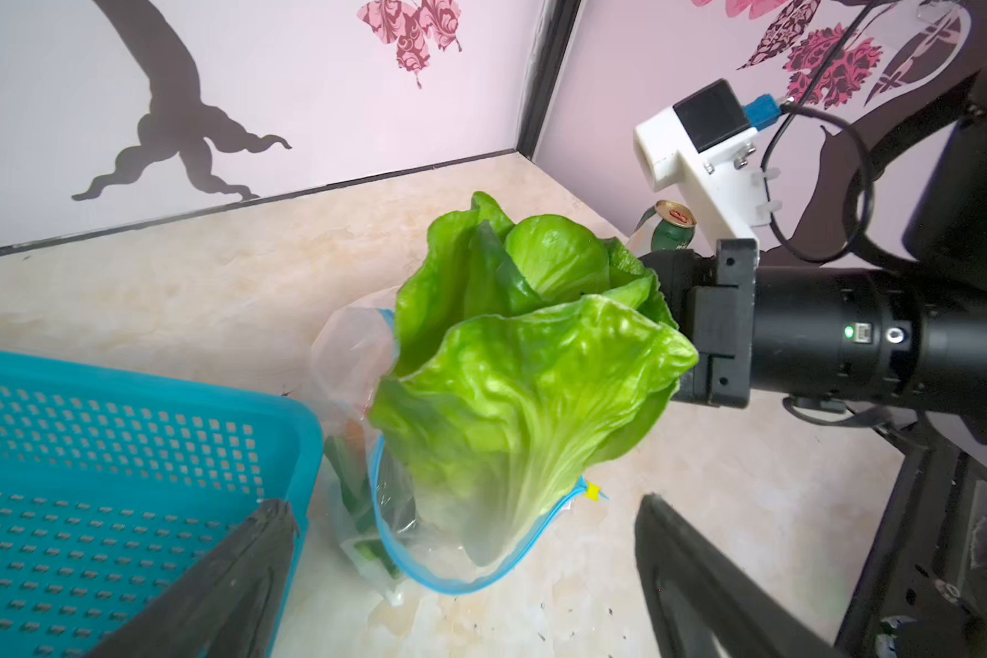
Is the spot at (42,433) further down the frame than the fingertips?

no

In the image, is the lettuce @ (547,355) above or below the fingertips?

above

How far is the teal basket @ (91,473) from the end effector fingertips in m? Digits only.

0.331

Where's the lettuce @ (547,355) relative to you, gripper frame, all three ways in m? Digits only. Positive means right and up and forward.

[+0.029, +0.024, +0.035]

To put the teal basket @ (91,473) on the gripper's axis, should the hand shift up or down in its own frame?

down

